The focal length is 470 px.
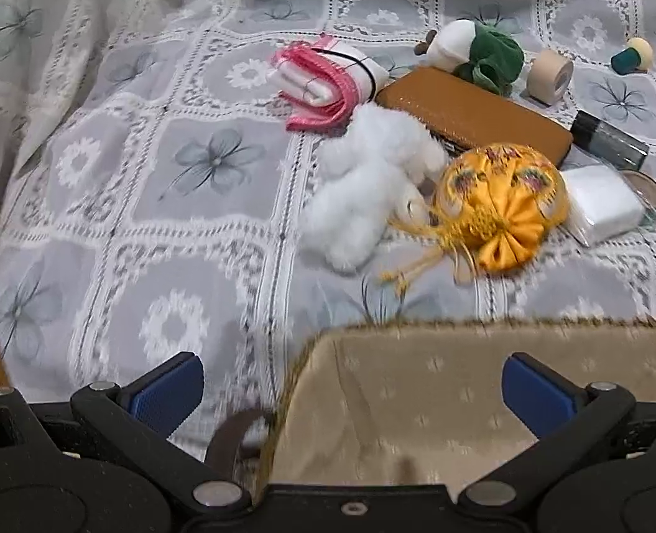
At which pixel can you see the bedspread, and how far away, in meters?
(203, 167), 0.322 meters

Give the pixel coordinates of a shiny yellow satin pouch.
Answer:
[502,208]

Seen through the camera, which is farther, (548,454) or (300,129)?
(300,129)

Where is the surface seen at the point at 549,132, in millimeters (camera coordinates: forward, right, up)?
(314, 168, 101)

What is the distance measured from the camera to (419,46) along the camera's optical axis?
0.381 meters

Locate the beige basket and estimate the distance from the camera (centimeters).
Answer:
(477, 391), 24.9 centimeters

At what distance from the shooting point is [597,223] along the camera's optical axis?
249 mm

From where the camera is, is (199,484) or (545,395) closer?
(199,484)

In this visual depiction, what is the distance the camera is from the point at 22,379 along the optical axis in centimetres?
25.9

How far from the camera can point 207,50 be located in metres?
0.420

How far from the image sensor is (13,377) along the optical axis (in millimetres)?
260

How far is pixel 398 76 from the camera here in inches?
15.68

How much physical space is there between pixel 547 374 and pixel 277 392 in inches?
6.47

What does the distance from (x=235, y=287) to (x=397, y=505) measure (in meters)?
0.214

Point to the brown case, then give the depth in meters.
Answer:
(477, 114), 0.328 meters

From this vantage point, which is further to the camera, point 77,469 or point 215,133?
point 215,133

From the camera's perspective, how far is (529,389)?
115 millimetres

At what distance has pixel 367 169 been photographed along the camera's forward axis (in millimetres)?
262

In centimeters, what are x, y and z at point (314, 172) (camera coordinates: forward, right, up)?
(31.8, -0.9, 6.5)

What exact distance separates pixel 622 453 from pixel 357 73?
30.4 centimetres

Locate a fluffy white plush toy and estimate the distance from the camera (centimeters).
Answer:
(371,186), 26.0 centimeters

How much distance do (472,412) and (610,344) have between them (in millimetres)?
91
